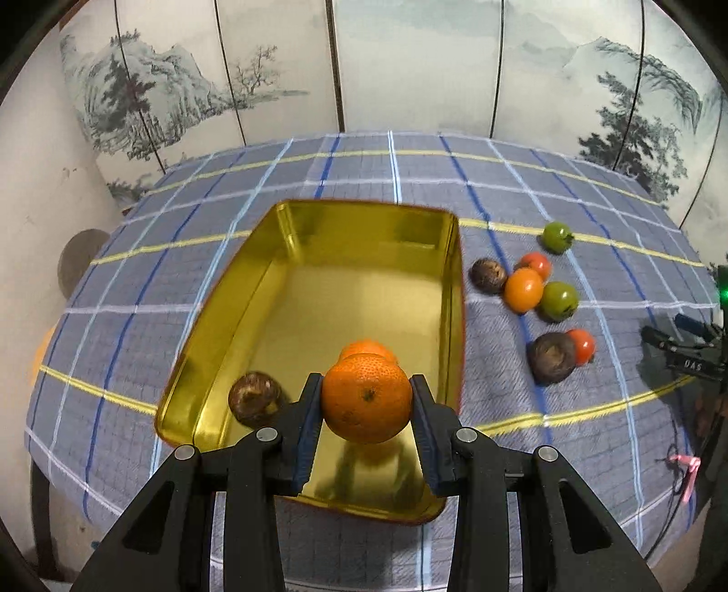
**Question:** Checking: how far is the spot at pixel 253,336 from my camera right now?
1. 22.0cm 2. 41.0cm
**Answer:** 1

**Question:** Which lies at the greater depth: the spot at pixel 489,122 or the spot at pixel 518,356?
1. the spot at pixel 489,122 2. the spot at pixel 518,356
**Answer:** 1

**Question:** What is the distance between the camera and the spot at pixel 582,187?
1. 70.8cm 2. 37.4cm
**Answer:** 2

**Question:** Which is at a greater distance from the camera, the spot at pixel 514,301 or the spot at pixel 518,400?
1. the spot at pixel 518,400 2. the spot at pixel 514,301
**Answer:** 2

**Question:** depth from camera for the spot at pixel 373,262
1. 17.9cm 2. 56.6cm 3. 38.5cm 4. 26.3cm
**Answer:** 4

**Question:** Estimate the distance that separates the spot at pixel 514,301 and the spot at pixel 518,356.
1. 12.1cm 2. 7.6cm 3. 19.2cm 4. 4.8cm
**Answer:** 4

